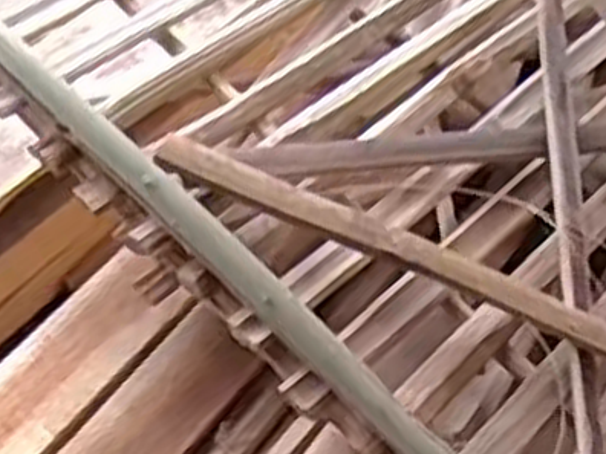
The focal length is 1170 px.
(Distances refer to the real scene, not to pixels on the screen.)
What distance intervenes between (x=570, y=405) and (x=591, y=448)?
0.03 meters

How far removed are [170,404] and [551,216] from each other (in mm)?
230

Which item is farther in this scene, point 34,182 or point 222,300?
point 34,182

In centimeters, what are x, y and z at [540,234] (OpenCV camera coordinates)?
(13.1, 0.4, 63.7)

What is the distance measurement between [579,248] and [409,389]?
0.13 metres

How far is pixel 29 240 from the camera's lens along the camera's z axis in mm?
658

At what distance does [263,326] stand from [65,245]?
0.507 ft

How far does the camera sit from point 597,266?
2.109 ft

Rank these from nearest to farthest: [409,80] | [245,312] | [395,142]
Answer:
[245,312], [395,142], [409,80]

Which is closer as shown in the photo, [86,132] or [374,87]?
[86,132]

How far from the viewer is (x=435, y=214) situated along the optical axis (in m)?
0.67

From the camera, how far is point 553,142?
2.184 feet

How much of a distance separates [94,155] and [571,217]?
0.26 metres

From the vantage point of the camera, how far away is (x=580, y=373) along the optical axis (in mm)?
591

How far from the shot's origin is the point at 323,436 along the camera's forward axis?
57.3 cm

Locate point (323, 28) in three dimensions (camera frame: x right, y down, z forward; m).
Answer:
(0.013, -0.124, 0.732)

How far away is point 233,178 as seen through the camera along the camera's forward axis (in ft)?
1.99

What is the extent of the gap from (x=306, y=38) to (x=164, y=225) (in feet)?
0.62

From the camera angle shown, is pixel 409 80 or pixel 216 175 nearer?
pixel 216 175

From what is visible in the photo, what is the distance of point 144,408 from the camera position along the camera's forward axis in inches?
23.06

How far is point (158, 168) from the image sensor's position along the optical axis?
59.9cm

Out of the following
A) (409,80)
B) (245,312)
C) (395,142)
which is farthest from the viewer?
(409,80)

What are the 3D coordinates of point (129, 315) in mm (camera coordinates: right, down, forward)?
(-91, 46, 615)
